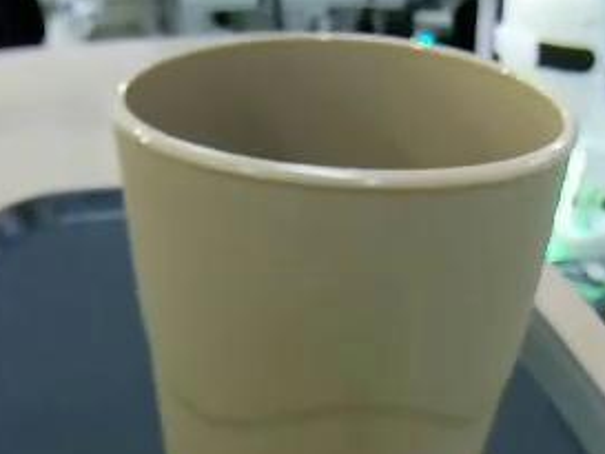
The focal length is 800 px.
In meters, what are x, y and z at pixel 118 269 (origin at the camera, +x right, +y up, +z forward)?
(-0.092, -0.020, 0.397)

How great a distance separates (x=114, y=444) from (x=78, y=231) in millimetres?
175

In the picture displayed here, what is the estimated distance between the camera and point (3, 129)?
58.7 cm

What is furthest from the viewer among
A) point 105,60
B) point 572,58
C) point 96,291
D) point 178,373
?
point 105,60

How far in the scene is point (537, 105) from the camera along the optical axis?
156 mm

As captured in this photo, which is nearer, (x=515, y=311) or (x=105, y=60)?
(x=515, y=311)

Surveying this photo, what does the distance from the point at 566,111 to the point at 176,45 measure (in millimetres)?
704

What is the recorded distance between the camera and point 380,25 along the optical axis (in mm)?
2157

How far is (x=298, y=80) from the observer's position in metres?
0.18

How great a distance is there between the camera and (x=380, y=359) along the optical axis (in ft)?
0.41

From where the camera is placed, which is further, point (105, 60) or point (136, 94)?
point (105, 60)

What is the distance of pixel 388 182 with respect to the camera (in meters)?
0.11

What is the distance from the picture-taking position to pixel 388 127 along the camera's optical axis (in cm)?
18.8

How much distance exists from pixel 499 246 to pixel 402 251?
0.02 m

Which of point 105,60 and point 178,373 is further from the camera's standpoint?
point 105,60

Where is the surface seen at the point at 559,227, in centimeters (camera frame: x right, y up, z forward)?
(24.5, 0.6, 74.8)

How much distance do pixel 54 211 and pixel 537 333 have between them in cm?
26.7

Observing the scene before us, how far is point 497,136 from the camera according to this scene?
169 mm

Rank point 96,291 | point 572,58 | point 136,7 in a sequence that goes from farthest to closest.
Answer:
point 136,7, point 572,58, point 96,291

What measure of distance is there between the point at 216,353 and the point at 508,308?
0.05 metres

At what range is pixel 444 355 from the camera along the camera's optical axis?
129 millimetres

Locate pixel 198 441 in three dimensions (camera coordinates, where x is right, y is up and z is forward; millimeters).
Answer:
(-19, -41, 148)

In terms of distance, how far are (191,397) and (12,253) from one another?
297mm
